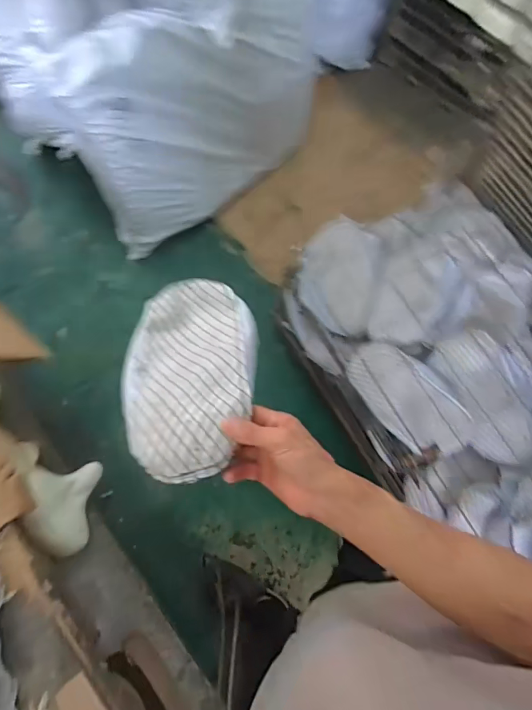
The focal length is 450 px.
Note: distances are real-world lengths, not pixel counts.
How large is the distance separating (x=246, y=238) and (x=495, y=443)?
109.6 centimetres

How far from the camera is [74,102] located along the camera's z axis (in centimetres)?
126.8

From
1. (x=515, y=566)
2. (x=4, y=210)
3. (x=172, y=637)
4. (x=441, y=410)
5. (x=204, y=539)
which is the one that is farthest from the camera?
(x=4, y=210)

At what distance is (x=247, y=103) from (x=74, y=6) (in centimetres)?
60.6

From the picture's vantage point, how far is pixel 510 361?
3.799 ft

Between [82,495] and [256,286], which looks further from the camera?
[256,286]

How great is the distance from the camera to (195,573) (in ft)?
4.643

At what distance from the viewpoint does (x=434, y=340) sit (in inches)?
45.59

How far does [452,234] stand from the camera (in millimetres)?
1248

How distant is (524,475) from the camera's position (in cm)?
107.9

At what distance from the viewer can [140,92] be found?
128.0 cm

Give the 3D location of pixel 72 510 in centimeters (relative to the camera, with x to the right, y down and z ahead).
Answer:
(-52.2, 41.5, 122.4)

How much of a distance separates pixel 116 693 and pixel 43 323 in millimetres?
1399

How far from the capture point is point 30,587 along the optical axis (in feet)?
2.452

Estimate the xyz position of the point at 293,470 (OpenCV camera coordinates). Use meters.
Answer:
(0.026, 0.112, 0.452)

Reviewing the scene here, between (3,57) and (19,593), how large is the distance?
1832mm

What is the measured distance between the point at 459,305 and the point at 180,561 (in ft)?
3.636

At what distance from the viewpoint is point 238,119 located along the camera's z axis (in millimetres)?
1451

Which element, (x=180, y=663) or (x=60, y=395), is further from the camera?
(x=60, y=395)

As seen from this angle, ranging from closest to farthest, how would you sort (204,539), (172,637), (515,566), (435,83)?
1. (515,566)
2. (172,637)
3. (204,539)
4. (435,83)

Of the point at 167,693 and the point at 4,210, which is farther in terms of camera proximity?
the point at 4,210

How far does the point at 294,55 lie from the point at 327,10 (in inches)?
23.69

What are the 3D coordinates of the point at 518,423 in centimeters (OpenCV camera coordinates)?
(60.4, 16.2, 112.2)
